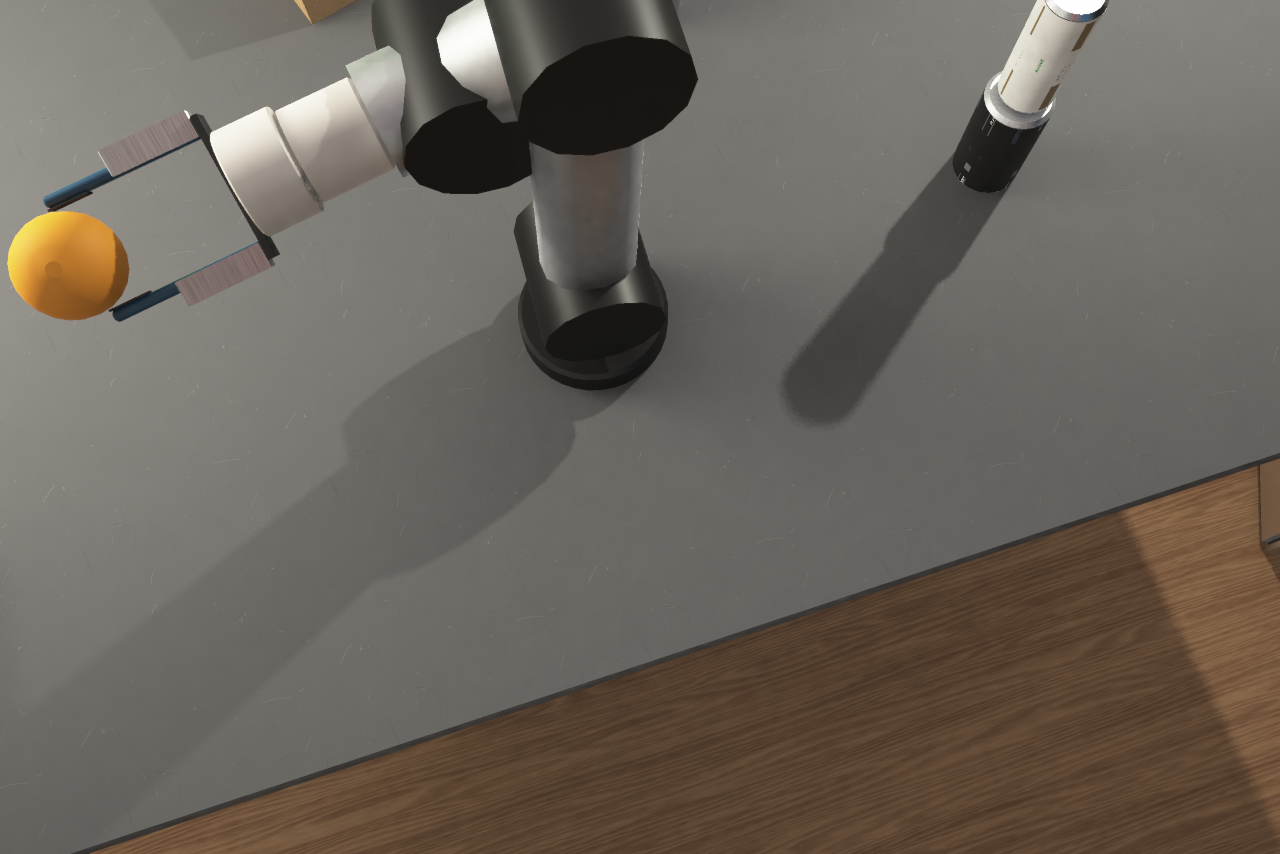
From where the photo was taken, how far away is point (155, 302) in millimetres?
770

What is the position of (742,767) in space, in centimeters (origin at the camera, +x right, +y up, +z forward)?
(16.8, -55.8, 181.1)

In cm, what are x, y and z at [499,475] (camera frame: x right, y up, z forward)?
(-13.2, -4.6, 103.8)

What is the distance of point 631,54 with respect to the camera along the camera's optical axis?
2.027 feet

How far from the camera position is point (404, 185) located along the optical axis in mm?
1139

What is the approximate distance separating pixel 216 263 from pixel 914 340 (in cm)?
64.3

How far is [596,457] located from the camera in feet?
3.423

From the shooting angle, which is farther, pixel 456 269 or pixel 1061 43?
pixel 456 269

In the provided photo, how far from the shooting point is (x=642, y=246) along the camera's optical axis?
3.187 feet

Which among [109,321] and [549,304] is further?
[109,321]

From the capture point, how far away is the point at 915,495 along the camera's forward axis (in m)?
1.029

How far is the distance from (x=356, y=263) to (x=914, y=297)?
558 millimetres

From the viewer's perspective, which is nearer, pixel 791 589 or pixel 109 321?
pixel 791 589

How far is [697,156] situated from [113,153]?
586mm

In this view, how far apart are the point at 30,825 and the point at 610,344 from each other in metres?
0.646

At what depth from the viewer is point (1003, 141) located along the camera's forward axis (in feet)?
3.415

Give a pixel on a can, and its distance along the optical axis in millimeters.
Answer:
(1047, 52), 936 millimeters

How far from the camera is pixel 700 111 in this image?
116.4 centimetres
